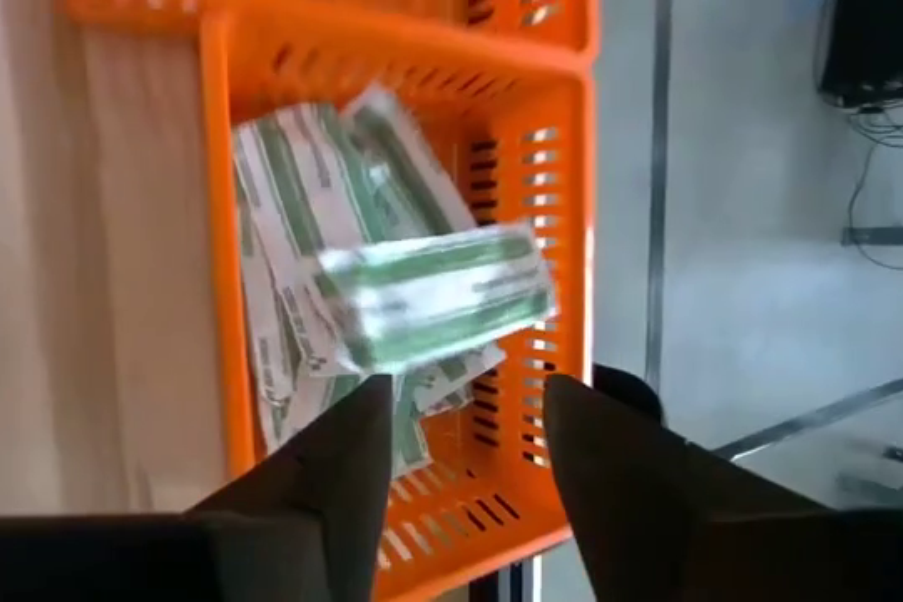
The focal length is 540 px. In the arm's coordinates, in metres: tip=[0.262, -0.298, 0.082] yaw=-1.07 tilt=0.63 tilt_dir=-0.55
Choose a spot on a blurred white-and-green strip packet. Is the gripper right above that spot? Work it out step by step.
Blurred white-and-green strip packet: at (433, 293)
Going straight down, the gripper lands at: (386, 365)
Offset right in the image ≈ 0.018 m
Offset up in the image ≈ 0.018 m
Image right, in the arm's axes = (cos(yaw), sin(yaw)) = (cos(-1.07), sin(-1.07)) = (0.480, -0.877)
Image up, in the arm's axes = (-sin(yaw), cos(yaw)) = (0.877, 0.480)
Move = offset right × image right + offset up × image up = 0.018 × (0.480, -0.877) + 0.018 × (0.877, 0.480) = (0.024, -0.007) m
Goal = tip + move = (0.262, -0.298) + (0.024, -0.007) = (0.286, -0.305) m
Distance to move = √(0.024² + (-0.007)²) = 0.025 m
Lined up (within 0.02 m)? 0.025 ≥ 0.02, so no
